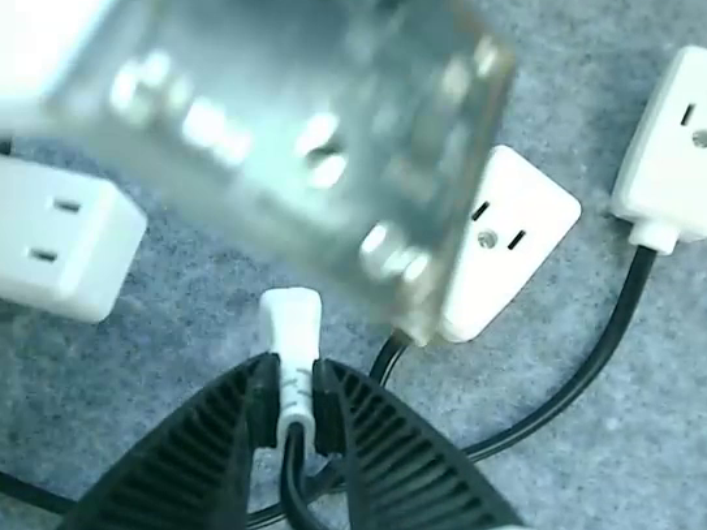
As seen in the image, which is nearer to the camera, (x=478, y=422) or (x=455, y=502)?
(x=455, y=502)

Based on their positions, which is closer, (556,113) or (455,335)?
(455,335)

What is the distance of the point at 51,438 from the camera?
0.155m

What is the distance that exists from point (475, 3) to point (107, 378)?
163 millimetres

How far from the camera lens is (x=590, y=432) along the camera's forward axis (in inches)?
6.55

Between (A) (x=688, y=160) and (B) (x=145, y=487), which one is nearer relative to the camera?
(B) (x=145, y=487)

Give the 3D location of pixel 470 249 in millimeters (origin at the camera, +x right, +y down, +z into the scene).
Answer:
(31, -4, 157)

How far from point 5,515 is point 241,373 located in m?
0.085

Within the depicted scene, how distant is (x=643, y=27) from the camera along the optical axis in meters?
0.198

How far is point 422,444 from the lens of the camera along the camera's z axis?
10.0 centimetres

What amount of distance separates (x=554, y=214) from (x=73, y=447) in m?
0.142

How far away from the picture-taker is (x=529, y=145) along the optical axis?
0.184m

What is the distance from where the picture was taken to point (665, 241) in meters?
0.171

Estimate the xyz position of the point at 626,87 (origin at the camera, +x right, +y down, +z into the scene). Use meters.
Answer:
(0.089, -0.057, 0.192)

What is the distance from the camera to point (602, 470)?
6.47 inches

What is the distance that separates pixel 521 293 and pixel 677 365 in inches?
1.92

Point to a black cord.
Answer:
(589,366)

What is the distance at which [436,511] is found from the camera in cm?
8.5
